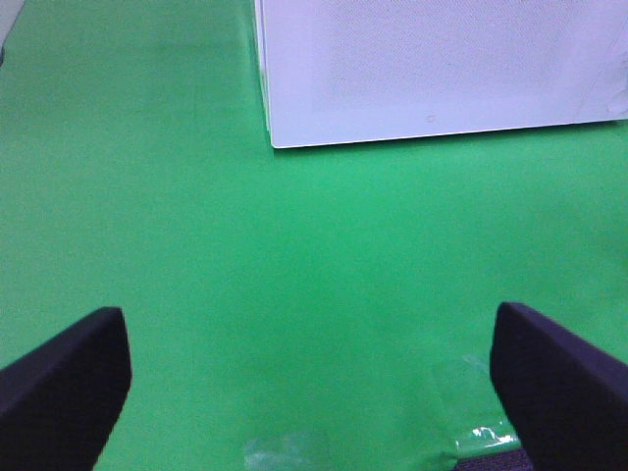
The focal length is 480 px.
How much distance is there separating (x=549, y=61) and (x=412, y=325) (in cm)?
31.5

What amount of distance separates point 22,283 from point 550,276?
0.482m

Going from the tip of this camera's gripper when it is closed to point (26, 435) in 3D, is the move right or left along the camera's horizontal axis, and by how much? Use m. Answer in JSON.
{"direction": "left", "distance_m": 0.046}

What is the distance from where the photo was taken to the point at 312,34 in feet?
1.471

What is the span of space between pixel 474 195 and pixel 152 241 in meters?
0.335

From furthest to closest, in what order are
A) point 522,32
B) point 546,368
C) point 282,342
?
point 522,32 > point 282,342 > point 546,368

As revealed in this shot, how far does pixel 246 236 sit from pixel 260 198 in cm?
5.2

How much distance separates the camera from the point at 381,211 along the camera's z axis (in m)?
0.502

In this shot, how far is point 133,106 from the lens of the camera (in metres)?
0.613

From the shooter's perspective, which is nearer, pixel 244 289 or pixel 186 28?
pixel 244 289

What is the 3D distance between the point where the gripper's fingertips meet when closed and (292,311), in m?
0.308

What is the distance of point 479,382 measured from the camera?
0.385 meters

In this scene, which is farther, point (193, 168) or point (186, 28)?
point (186, 28)

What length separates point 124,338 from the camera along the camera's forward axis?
0.116 meters

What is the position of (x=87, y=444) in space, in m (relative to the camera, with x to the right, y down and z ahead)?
(-0.046, 0.047, 0.100)

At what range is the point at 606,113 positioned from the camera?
22.77 inches

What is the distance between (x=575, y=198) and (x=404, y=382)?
0.287m

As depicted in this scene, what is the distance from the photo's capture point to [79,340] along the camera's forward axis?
3.84 inches

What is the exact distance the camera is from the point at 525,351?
0.346 ft

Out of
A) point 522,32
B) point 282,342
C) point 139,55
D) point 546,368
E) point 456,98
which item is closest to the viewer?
point 546,368

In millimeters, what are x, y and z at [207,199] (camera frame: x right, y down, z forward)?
(-110, -15, 510)

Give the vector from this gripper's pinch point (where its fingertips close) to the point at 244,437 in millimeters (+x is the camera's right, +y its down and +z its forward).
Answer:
(-49, 131, 234)

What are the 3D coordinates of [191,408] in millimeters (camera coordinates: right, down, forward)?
(-91, 147, 368)

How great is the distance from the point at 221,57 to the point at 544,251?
0.490 metres

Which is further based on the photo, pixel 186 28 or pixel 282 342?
pixel 186 28

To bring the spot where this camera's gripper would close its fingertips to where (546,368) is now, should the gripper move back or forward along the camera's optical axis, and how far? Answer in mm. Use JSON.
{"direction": "back", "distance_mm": 23}

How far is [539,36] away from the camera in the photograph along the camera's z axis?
1.592ft
